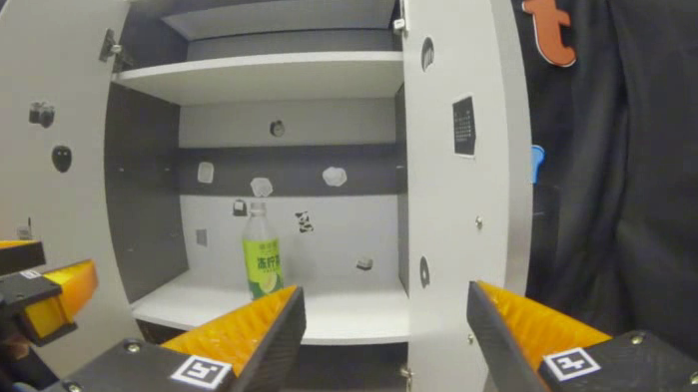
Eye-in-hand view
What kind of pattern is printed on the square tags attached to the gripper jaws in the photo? The tags have a blocky black-and-white pattern.
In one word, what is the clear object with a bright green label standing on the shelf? Bottle
I want to know how far the bottle near 262,253 is from the camera. [centimetres] Tell me briefly. Roughly 50.4 centimeters from the viewpoint.
Can you tell how far the spot at 333,114 is from the camera in centimetres? Tell me briefly. Depth: 64.8 centimeters.
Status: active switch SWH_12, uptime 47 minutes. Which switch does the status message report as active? SWH_12
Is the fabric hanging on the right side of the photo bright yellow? No, the fabric on the right is black.
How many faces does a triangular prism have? Five faces
